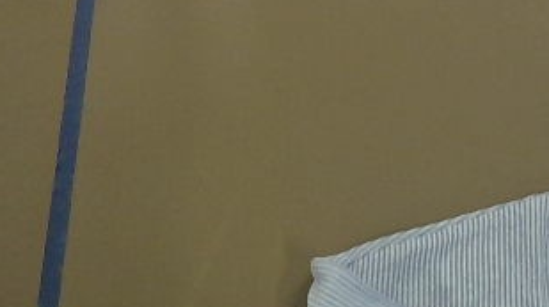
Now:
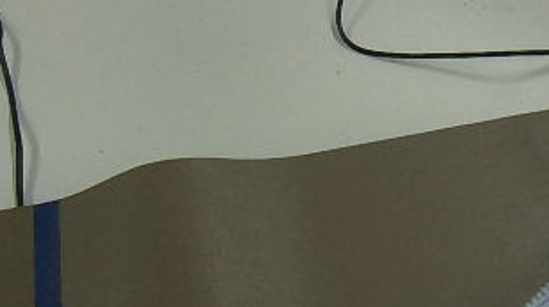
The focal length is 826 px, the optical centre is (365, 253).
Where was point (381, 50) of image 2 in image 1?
out of view
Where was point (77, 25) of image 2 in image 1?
out of view
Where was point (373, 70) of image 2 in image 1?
out of view
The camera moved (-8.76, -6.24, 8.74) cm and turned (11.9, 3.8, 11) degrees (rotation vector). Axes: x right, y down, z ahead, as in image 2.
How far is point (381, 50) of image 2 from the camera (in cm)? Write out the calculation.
In image 1: out of view, so can't triangulate
Depth ≈ 53.3 cm
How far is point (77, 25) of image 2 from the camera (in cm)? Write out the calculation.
In image 1: out of view, so can't triangulate
Depth ≈ 54.8 cm
